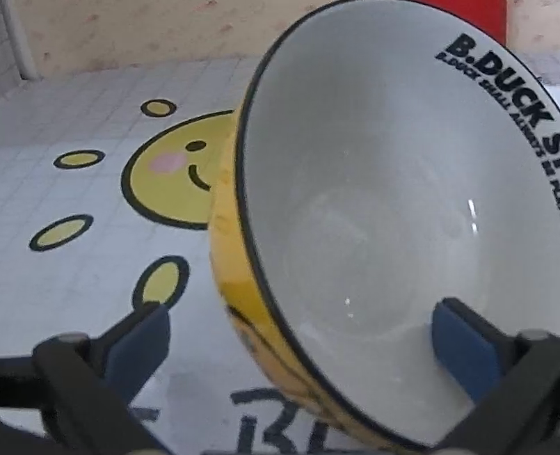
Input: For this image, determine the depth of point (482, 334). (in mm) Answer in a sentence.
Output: Point (482, 334) sits 109 mm from the camera.
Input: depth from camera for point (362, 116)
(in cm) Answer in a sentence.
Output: Relative to the camera, point (362, 116) sits at a depth of 14.0 cm.
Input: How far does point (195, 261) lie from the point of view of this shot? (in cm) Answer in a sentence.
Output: The range from the camera to point (195, 261) is 20.8 cm.
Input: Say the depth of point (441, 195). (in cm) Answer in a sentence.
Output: Looking through the camera, point (441, 195) is about 15.4 cm away.
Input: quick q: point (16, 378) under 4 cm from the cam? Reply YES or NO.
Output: NO
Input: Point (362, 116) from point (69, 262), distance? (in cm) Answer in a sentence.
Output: Going straight from point (362, 116) to point (69, 262) covers 14.5 cm.
